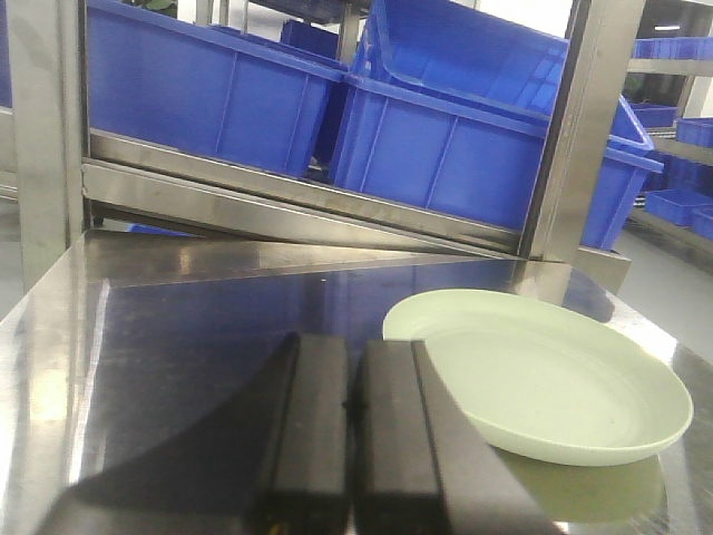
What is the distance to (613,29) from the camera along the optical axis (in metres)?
0.642

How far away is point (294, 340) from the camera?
0.354ft

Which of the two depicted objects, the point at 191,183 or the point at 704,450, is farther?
the point at 191,183

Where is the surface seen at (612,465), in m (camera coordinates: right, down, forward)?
(0.156, 0.130, 0.323)

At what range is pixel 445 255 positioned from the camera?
0.701 metres

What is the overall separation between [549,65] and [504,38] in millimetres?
111

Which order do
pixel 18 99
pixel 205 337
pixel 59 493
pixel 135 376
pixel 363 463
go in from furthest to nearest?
pixel 18 99 > pixel 205 337 > pixel 135 376 > pixel 59 493 > pixel 363 463

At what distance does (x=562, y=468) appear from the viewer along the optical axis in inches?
12.94

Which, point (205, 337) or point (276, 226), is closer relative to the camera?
point (205, 337)

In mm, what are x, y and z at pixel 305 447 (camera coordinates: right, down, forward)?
(-5, 28, 77)

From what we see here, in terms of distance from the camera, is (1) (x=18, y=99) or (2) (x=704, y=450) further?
(1) (x=18, y=99)

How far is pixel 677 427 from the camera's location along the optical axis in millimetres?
349

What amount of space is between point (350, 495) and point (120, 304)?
42.4 cm

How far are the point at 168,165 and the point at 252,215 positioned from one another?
0.384 feet

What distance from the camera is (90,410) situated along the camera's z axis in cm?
32.1

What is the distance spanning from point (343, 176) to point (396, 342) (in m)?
0.648

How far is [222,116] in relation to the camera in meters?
0.763

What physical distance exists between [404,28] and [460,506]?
0.984 m

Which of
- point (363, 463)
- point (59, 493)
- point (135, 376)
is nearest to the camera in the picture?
point (363, 463)

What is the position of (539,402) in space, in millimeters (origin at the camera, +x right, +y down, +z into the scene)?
(138, 113, 390)

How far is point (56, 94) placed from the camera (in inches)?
22.87

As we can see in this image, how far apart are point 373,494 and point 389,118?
67.8cm

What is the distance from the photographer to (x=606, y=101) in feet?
2.194
